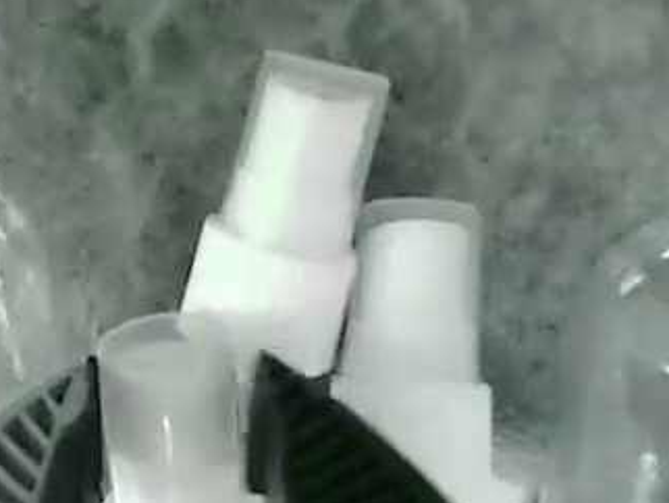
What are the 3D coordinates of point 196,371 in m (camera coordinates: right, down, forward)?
(-0.018, 0.016, 0.123)

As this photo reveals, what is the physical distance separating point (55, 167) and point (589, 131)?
8.0cm

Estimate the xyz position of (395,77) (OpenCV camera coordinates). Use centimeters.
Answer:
(0.9, -2.5, 14.2)

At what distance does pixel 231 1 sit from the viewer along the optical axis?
0.137 m

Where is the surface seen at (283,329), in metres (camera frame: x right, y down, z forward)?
(-0.007, 0.011, 0.132)

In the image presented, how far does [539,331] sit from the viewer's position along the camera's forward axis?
15.2 cm

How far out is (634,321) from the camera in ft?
0.500

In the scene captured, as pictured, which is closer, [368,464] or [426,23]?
[368,464]

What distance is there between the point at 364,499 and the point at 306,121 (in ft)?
0.170

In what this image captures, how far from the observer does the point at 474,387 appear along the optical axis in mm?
140

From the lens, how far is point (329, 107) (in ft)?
0.420

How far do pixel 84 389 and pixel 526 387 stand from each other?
7.2 cm

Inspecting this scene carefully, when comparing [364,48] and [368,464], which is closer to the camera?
[368,464]

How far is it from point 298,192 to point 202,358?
0.026 metres

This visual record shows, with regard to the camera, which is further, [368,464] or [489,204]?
[489,204]

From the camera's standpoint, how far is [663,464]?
0.519 ft

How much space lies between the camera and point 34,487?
0.332 feet

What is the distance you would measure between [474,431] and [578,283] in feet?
0.097

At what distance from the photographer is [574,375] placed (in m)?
0.154

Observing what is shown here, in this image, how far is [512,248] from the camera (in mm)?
148

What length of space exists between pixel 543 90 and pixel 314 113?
37 mm
